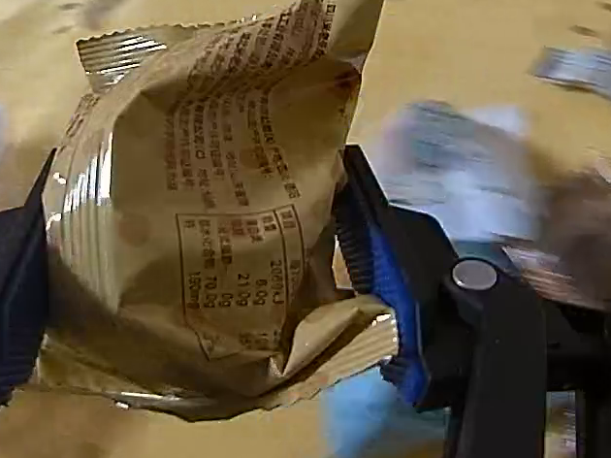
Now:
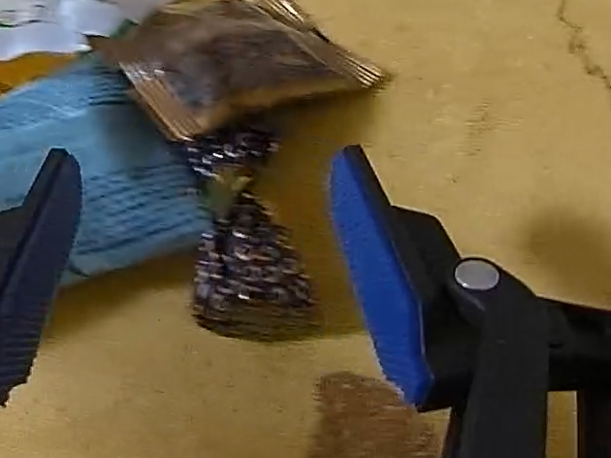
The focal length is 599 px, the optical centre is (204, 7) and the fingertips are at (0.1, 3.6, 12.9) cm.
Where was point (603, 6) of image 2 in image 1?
out of view
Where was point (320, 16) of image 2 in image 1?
out of view
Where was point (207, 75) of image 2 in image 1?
[578, 256]
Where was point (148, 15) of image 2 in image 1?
[540, 204]
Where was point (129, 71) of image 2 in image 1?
[517, 254]
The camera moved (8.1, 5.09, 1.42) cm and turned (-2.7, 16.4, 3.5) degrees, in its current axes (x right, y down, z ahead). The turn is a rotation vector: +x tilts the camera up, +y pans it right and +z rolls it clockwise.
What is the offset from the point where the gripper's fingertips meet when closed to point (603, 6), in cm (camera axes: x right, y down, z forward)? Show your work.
In image 1: out of view, so can't triangulate
Depth by eye ~ 19.2 cm
Right of the camera ~ 15.3 cm
Down from the camera ~ 0.0 cm
Offset = (right, down, depth) - fingertips = (15.3, 0.0, 19.2) - (0.1, 3.6, 12.9) = (15.2, -3.6, 6.3) cm
If I closed now, would that point be between the fingertips? no
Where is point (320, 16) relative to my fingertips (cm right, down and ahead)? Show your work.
In image 1: out of view, so can't triangulate
Depth by eye ~ 22.6 cm
Right of the camera = (x - centre x) * depth / focal length = (320 - 204) * 22.6 / 599 = 4.4 cm
Down from the camera = (y - centre y) * depth / focal length = (16 - 7) * 22.6 / 599 = 0.3 cm
Offset = (right, down, depth) - fingertips = (4.4, 0.3, 22.6) - (0.1, 3.6, 12.9) = (4.3, -3.3, 9.7) cm
If I closed now, would that point be between the fingertips? no
